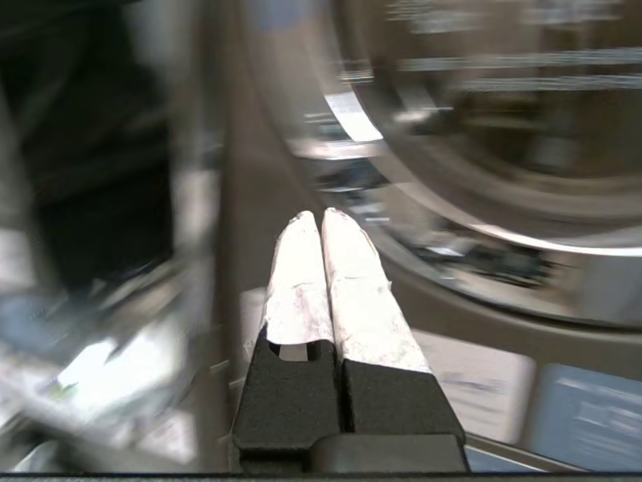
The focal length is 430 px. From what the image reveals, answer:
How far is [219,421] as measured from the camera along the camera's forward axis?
2.113ft

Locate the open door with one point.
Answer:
(489,221)

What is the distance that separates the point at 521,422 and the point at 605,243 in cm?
17.7

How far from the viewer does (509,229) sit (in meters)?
0.34

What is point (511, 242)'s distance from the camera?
346 mm

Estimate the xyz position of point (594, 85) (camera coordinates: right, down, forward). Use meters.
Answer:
(0.173, -0.099, 0.292)

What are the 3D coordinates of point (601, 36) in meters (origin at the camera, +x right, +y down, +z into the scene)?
(0.172, -0.126, 0.282)

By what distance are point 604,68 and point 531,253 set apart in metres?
0.13

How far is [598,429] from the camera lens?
1.222ft

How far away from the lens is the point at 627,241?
31.6cm

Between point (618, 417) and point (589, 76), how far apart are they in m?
0.26

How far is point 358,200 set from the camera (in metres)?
0.39

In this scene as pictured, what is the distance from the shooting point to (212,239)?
1.782 feet

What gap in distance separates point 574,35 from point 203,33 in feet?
1.12

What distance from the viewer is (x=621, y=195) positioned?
0.31m
